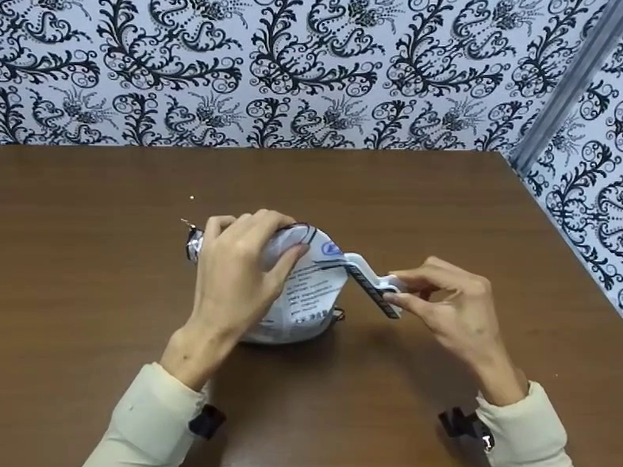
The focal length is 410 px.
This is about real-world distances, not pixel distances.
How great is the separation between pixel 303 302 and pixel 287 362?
118 mm

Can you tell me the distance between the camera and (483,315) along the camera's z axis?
0.439 metres

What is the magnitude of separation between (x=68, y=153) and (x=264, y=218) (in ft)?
1.899

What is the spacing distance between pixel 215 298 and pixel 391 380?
0.291m

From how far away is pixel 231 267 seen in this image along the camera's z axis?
363 millimetres

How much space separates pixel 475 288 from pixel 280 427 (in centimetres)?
26.5

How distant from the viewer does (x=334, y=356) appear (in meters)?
0.548

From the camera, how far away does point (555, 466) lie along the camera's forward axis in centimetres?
40.3

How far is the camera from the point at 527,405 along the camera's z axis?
0.411 metres

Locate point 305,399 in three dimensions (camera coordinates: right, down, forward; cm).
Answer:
(-0.8, 20.3, 50.3)

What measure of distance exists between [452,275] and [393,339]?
16.2 centimetres

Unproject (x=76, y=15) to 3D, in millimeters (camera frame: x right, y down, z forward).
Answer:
(-353, -327, 594)

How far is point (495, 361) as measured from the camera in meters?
0.433

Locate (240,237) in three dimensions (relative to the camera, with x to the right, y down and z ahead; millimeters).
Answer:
(-65, 3, 373)

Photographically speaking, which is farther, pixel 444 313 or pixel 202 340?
pixel 444 313

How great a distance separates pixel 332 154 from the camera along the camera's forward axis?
861mm

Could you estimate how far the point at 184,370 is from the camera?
0.343 metres

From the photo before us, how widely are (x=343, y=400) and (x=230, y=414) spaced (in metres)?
0.138

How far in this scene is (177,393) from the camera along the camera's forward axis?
0.333m
